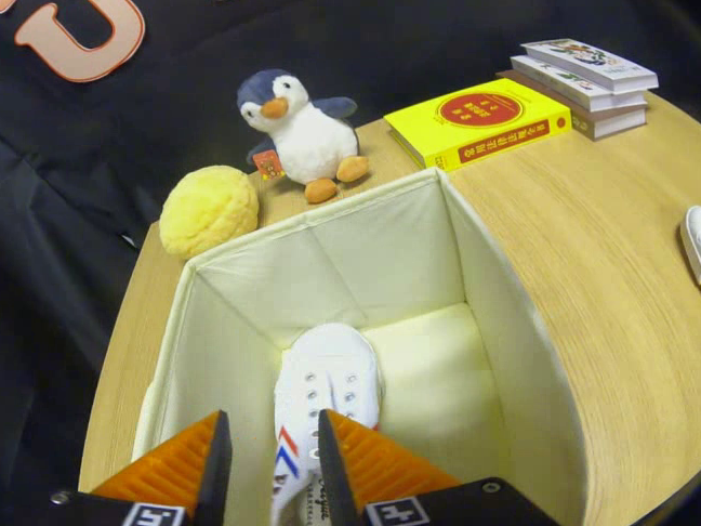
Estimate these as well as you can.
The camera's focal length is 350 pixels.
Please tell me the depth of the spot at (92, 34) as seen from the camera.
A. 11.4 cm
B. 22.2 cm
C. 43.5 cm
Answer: C. 43.5 cm
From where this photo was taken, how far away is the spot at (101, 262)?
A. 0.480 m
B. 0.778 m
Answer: B. 0.778 m
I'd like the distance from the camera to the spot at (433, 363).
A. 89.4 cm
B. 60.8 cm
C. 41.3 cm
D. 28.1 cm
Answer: D. 28.1 cm
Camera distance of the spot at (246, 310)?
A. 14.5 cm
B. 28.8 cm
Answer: B. 28.8 cm
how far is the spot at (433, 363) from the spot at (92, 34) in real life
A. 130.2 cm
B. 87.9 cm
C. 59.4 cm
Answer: B. 87.9 cm
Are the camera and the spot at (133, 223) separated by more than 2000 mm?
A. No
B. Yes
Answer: A. No
